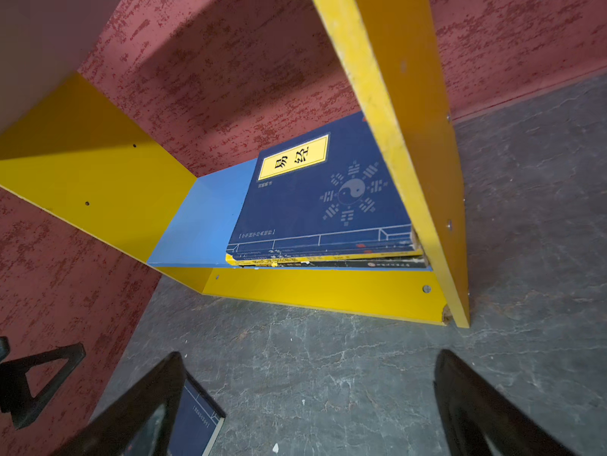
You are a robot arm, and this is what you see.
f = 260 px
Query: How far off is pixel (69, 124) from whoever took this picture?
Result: 15.9 inches
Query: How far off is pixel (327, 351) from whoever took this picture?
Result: 14.0 inches
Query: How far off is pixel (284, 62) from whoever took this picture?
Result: 17.6 inches
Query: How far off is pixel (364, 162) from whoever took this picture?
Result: 8.5 inches
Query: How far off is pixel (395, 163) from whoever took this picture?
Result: 4.9 inches
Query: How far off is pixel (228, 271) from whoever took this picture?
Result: 21.8 inches
